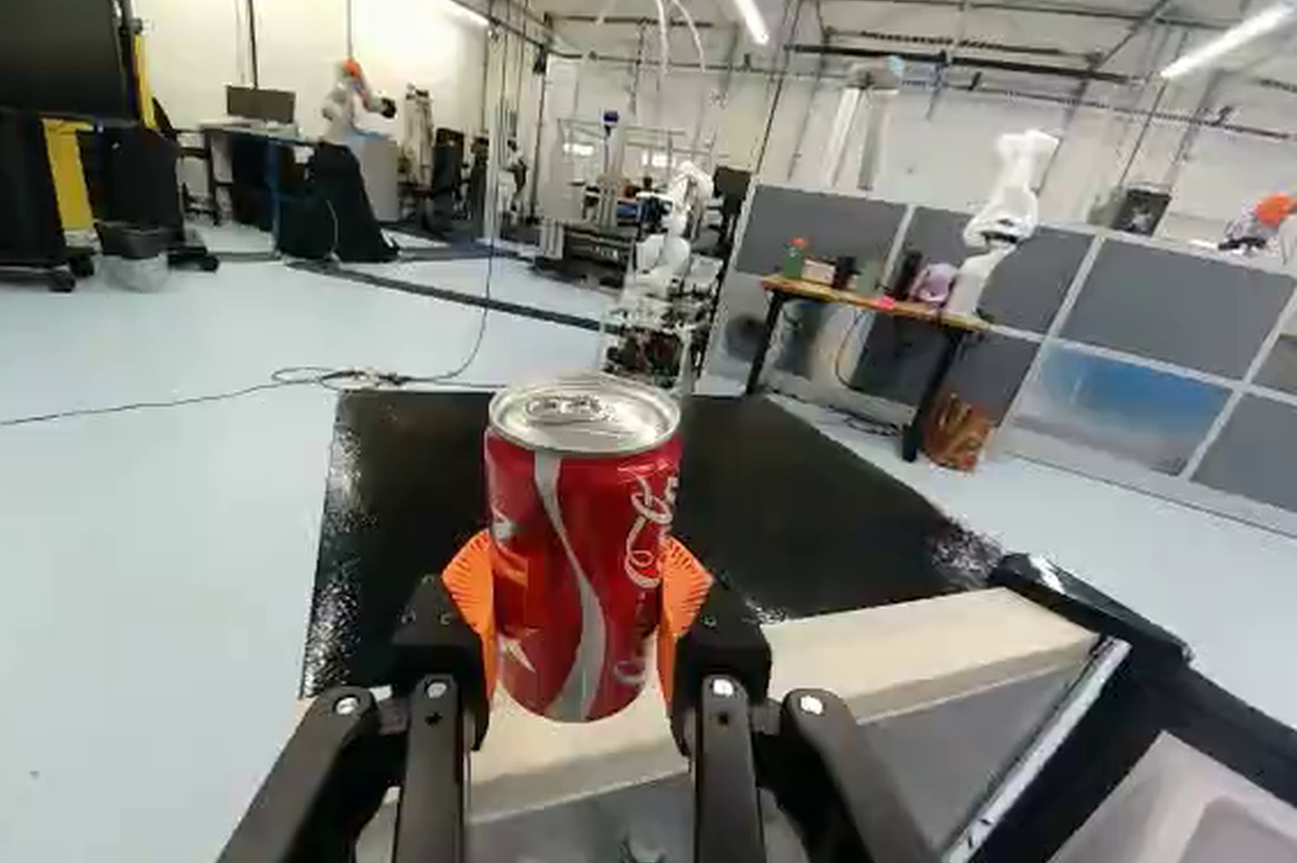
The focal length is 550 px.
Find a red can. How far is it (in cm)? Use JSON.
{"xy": [579, 446], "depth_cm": 14.4}
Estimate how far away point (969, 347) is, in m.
2.97
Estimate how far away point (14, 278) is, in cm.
337.3
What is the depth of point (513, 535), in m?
0.16
